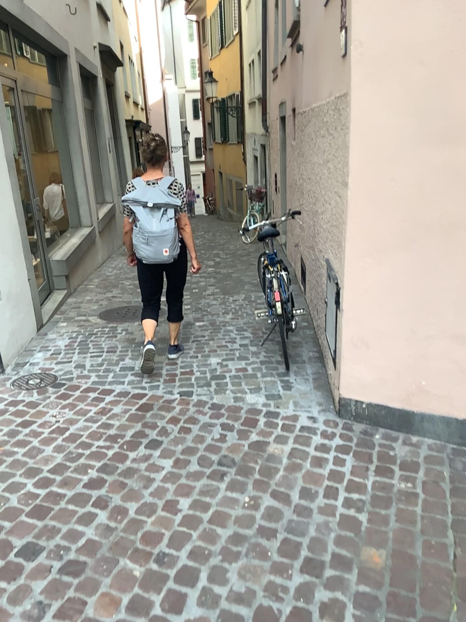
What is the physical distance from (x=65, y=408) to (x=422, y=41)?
2572 millimetres

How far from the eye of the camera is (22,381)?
3322 millimetres

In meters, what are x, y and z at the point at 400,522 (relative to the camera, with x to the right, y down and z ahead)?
(0.69, 0.89, 2.09)

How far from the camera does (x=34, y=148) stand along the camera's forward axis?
477 cm

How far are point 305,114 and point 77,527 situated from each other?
10.1 ft

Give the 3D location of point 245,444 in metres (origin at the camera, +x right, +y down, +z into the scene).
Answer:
(0.07, 0.71, 2.61)

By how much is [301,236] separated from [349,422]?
2043 mm

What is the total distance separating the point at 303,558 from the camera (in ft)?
6.33

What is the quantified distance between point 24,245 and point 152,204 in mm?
1604

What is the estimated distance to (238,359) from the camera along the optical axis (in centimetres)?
361

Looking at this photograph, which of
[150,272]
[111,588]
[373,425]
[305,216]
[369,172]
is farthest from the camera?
[305,216]

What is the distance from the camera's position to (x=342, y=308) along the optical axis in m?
2.68

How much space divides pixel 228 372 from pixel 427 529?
1641 millimetres

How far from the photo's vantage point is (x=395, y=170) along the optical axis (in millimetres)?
2365

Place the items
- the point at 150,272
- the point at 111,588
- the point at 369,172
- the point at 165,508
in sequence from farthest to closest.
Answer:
1. the point at 150,272
2. the point at 369,172
3. the point at 165,508
4. the point at 111,588

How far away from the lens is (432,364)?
257cm

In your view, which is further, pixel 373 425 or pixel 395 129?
pixel 373 425

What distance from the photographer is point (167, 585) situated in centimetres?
182

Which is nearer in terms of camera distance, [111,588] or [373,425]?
[111,588]

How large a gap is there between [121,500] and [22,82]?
375 cm

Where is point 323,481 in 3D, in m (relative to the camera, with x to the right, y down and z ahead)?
(0.41, 0.80, 2.33)

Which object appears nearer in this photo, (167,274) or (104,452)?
(104,452)

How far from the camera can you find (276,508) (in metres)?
2.18
